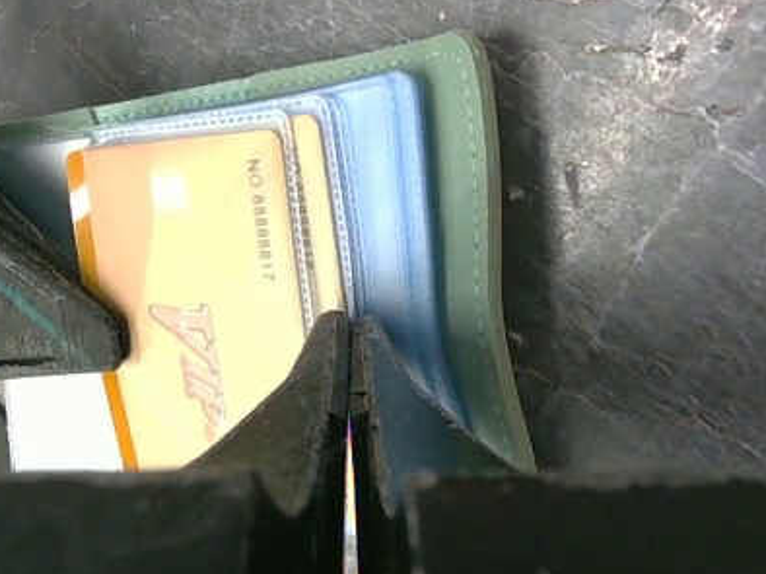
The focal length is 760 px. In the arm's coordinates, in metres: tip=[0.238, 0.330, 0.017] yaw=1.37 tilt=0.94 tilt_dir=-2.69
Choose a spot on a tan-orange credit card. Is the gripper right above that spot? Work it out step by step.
Tan-orange credit card: pixel (183, 224)
Where the gripper would land: (382, 319)
Gap right in the picture ≈ -0.040 m
Gap up in the picture ≈ 0.017 m
Picture right, in the arm's axes = (cos(yaw), sin(yaw)) = (cos(1.37), sin(1.37)) = (0.199, 0.980)
Picture up, in the arm's axes = (-sin(yaw), cos(yaw)) = (-0.980, 0.199)
Move = gap right × picture right + gap up × picture up = -0.040 × (0.199, 0.980) + 0.017 × (-0.980, 0.199) = (-0.025, -0.036) m
Target = tip + move = (0.238, 0.330) + (-0.025, -0.036) = (0.213, 0.294) m
Length of the move = √((-0.025)² + (-0.036)²) = 0.044 m
Lined up (within 0.02 m)? 0.044 ≥ 0.02, so no
